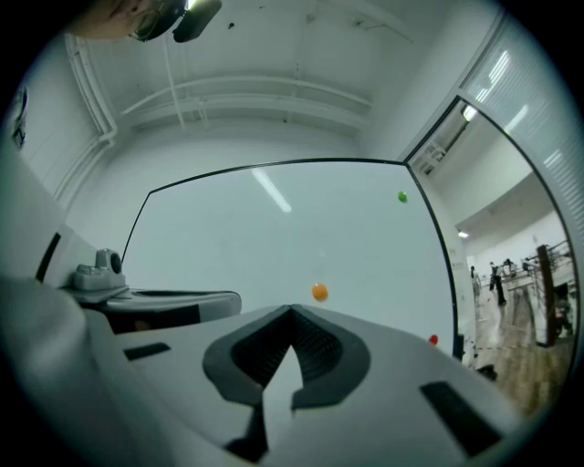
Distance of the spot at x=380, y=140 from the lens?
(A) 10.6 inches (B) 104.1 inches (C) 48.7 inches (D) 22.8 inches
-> (C) 48.7 inches
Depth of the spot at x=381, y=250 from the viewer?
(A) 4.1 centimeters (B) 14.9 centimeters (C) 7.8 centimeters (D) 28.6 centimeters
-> (D) 28.6 centimeters
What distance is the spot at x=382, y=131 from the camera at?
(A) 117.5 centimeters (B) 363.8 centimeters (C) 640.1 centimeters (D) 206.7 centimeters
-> (A) 117.5 centimeters
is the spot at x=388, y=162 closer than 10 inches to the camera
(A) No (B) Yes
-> (A) No
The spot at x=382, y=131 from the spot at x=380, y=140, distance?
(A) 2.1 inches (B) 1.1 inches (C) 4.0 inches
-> (C) 4.0 inches
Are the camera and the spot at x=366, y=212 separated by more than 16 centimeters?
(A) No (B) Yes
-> (B) Yes
